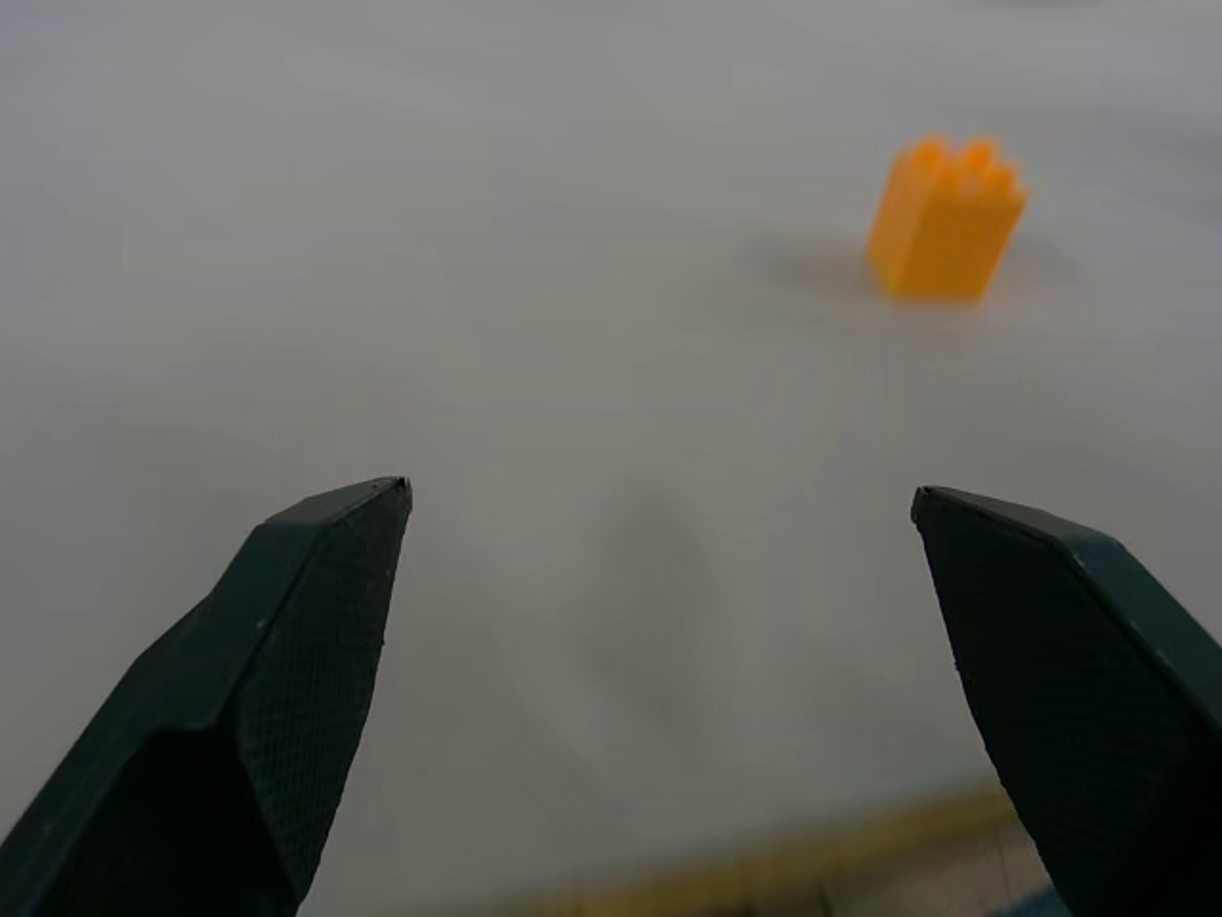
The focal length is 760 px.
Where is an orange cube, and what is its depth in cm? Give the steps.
Pixel: (944, 216)
Edges: (918, 301), (974, 140)
Apparent size = √((974 − 918)² + (301 − 140)²) = 170 px
Actual size ≈ 5.4 cm
Distance from the camera = focal length × actual size / apparent size = 760 × 5.4 / 170 = 24.1 cm
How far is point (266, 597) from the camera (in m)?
0.065
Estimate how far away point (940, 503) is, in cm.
9.6
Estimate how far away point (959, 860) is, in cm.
11.4
